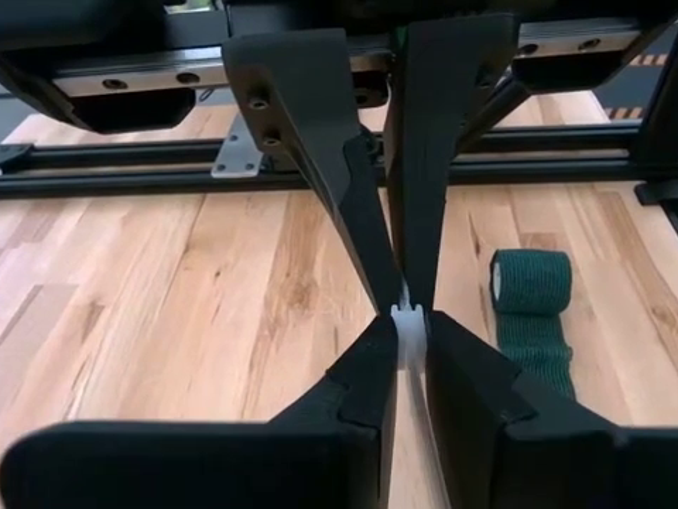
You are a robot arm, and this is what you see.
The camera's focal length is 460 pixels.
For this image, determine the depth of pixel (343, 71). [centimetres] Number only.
10.9

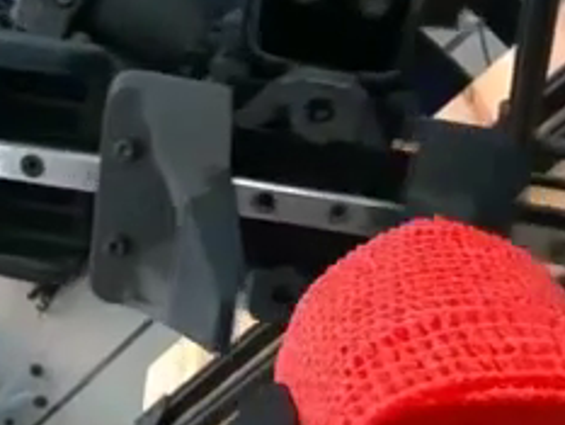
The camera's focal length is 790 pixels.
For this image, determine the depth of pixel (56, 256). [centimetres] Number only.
21.0

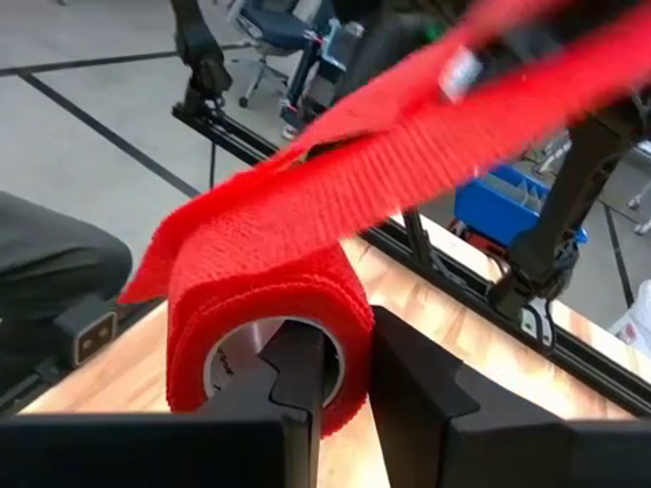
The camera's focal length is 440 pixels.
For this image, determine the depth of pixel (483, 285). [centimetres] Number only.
71.8

